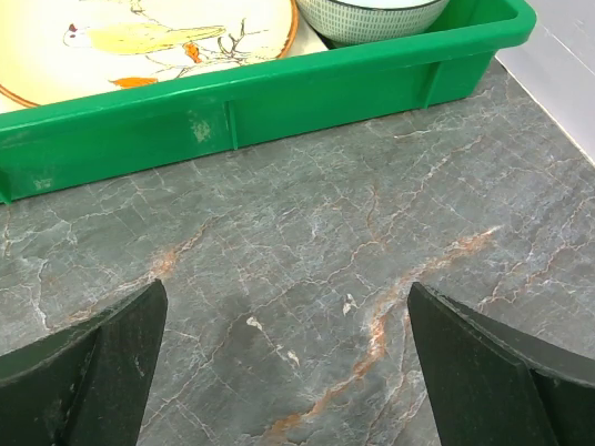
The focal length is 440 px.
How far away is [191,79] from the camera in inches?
8.25

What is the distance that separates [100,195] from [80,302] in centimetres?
6.6

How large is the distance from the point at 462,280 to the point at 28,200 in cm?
24.5

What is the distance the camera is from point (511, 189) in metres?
0.266

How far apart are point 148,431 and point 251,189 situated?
13.7cm

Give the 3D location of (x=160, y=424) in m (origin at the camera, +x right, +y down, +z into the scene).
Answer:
(-0.059, 0.087, 0.183)

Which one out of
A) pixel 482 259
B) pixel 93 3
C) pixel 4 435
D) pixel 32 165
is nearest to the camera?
pixel 4 435

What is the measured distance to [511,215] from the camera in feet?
0.837

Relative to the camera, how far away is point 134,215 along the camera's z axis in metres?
0.242

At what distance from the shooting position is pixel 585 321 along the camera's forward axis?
22.0 centimetres

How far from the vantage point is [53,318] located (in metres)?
0.206

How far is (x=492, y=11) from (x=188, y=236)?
0.231 metres

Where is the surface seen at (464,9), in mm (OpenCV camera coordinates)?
(112, -144, 294)

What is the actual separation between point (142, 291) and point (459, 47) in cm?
20.8

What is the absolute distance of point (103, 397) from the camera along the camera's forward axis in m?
0.099

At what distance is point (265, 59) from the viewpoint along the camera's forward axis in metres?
0.272

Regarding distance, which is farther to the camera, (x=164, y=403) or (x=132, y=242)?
(x=132, y=242)

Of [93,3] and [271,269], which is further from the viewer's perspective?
[93,3]

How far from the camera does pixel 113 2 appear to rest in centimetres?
31.2

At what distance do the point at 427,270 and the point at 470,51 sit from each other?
12.6 cm

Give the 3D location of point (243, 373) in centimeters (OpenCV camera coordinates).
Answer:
(-2.5, 6.9, 19.7)

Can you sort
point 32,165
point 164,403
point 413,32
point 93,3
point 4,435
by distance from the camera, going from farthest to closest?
point 93,3, point 413,32, point 32,165, point 164,403, point 4,435

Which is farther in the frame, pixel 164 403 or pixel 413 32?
pixel 413 32
